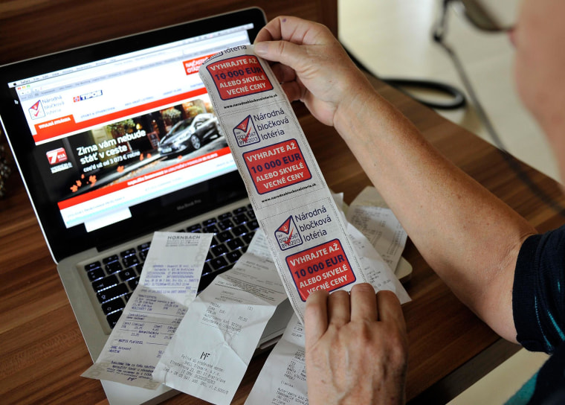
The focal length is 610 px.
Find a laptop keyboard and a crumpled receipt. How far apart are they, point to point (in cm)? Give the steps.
Laptop keyboard: at (131, 260), depth ≈ 64.8 cm
Crumpled receipt: at (284, 182), depth ≈ 58.4 cm
Difference across the image ≈ 18.2 cm
Depth difference = 64.8 − 58.4 = 6.4 cm
Total distance = √(difference across the image² + depth difference²) = √(18.2² + 6.4²) = 19.3 cm
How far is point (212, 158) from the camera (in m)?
0.702
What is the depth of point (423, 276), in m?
0.640
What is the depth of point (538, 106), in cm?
42.2
